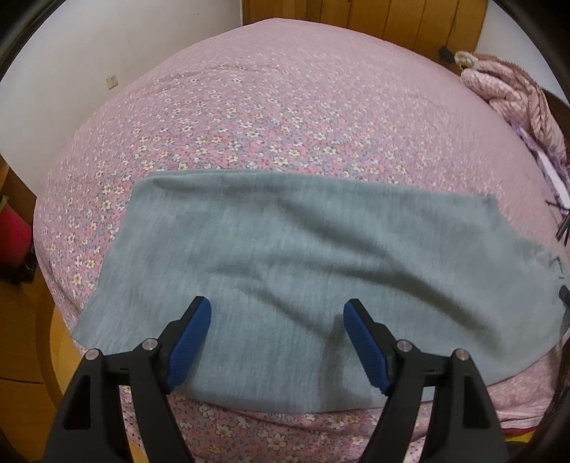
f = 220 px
Locate the pink floral bedspread with one point.

<249, 118>

